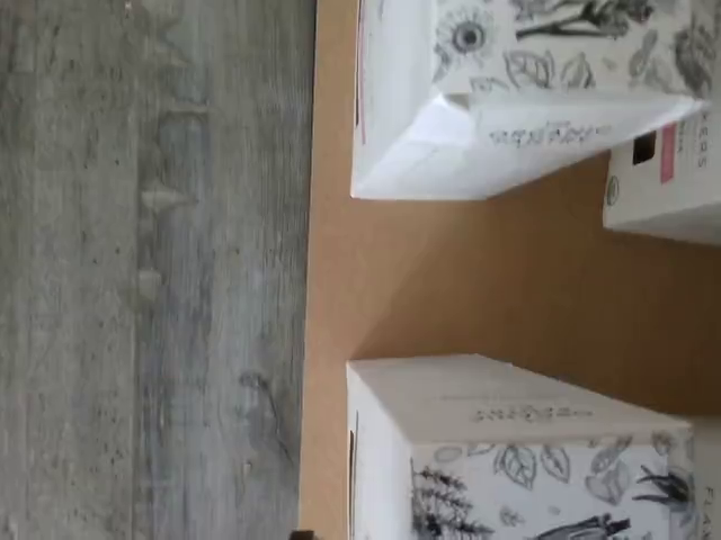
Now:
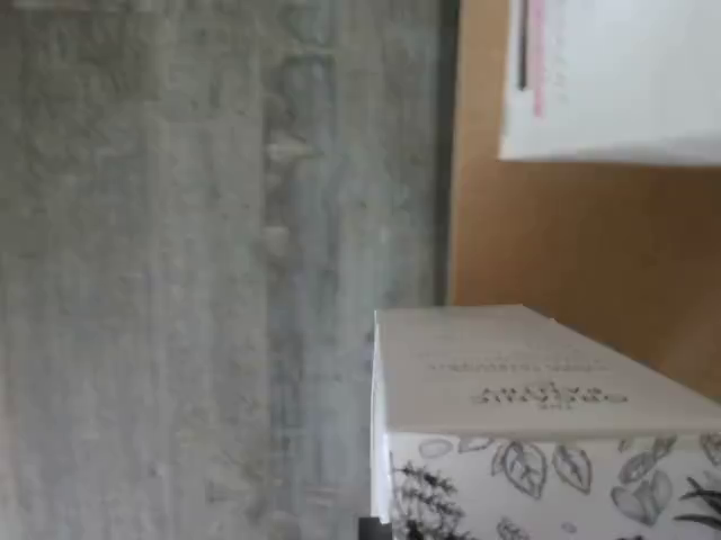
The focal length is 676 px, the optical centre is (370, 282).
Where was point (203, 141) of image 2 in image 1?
[77, 187]
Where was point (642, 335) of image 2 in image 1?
hidden
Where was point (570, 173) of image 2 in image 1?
[415, 211]
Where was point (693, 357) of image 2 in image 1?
hidden
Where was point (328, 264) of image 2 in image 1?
[200, 309]
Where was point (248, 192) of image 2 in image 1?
[120, 237]
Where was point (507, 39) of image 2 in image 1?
[352, 91]
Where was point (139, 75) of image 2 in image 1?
[16, 125]
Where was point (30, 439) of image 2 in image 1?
out of view
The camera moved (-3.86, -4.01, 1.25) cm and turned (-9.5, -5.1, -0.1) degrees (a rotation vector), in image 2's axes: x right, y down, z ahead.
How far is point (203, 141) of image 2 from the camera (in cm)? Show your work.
Same point in image 1: (77, 187)
Lens distortion: small
Without the rotation = (77, 187) rotated by (9.5, 5.1, 0.1) degrees = (137, 74)
Shift in y = 74 − 141 = -67 px
Pixels from centre = 74 − 282 = -208 px
Depth = (focal length × move down − pixels from centre × move ahead) / shift = (676 × (-4.01) − (-208) × 1.25) / (-67) = (-2710.76 − (-260)) / (-67) = -2450.76 / (-67) = 36.6 cm
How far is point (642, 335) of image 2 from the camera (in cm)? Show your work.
Same point in image 1: hidden, so can't triangulate
Depth ≈ 31.9 cm
